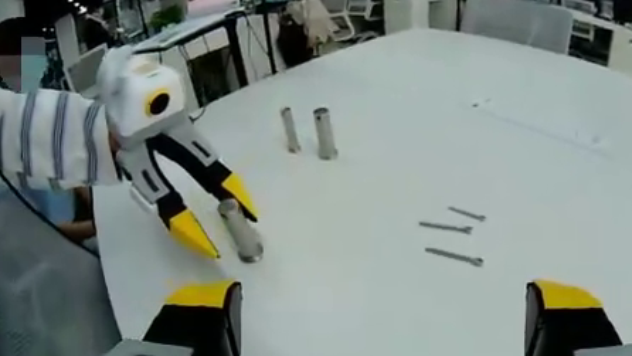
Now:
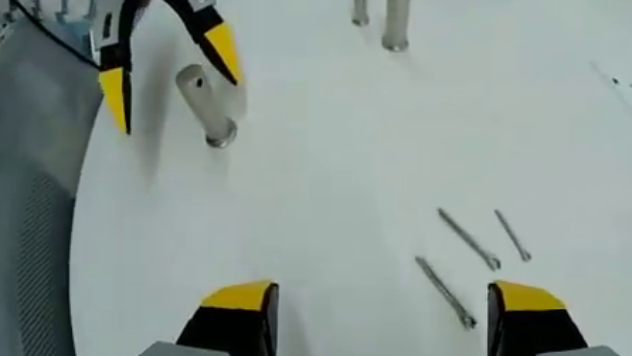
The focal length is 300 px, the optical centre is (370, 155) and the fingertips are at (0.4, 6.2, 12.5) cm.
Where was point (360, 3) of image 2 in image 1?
[291, 135]
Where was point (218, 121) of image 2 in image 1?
[252, 242]
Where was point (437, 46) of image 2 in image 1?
[359, 142]
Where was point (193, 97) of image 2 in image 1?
[231, 227]
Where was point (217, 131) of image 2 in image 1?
[252, 250]
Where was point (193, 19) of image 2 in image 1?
[205, 173]
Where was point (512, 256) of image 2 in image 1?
[473, 222]
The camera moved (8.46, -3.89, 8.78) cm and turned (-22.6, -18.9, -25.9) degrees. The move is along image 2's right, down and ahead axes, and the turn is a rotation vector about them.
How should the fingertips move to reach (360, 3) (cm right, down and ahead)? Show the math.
Same point in image 1: (291, 135)
Lens distortion: large, but it has little effect on this depth
With the camera's turn undone = (291, 135) rotated by (22.6, 18.9, 25.9) degrees = (433, -3)
Shift in x = 433 - 360 = 73 px
Pixels from centre = 433 - 370 = 63 px
Depth = (focal length * move right - pixels from centre * move ahead) / shift = (300 * 8.46 - 63 * 8.78) / 73 = (2538 - 553.14) / 73 = 1984.86 / 73 = 27.2 cm
Right of the camera ≈ -1.0 cm
Down from the camera ≈ -15.1 cm
From the fingertips = (right, down, depth) - fingertips = (-1.0, -15.1, 27.2) - (0.4, 6.2, 12.5) = (-1.4, -21.3, 14.7) cm
Between the fingers? no
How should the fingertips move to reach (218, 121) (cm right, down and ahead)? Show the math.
Same point in image 1: (252, 242)
Lens distortion: large, but it has little effect on this depth
With the camera's turn undone = (252, 242) rotated by (22.6, 18.9, 25.9) degrees = (357, 88)
Shift in x = 357 - 218 = 139 px
Pixels from centre = 357 - 370 = -13 px
Depth = (focal length * move right - pixels from centre * move ahead) / shift = (300 * 8.46 - (-13) * 8.78) / 139 = (2538 - (-114.14)) / 139 = 2652.14 / 139 = 19.1 cm
Right of the camera ≈ -10.7 cm
Down from the camera ≈ -2.4 cm
From the fingertips = (right, down, depth) - fingertips = (-10.7, -2.4, 19.1) - (0.4, 6.2, 12.5) = (-11.1, -8.6, 6.6) cm
Between the fingers? no
